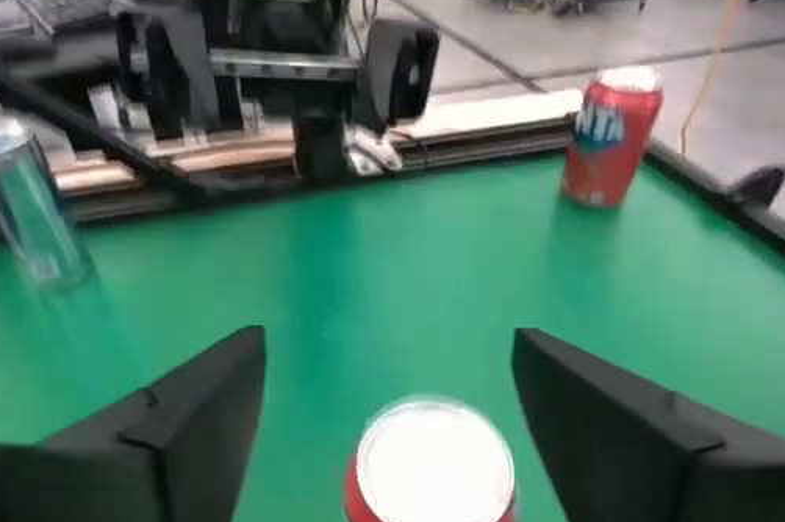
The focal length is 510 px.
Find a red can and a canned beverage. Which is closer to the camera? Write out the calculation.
Red can: pixel (623, 100), depth ≈ 44.4 cm
Canned beverage: pixel (0, 150), depth ≈ 37.6 cm
Depths: 37.6 < 44.4
Answer: canned beverage
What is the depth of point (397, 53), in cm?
29.2
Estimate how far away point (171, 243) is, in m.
0.493
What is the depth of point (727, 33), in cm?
361.6
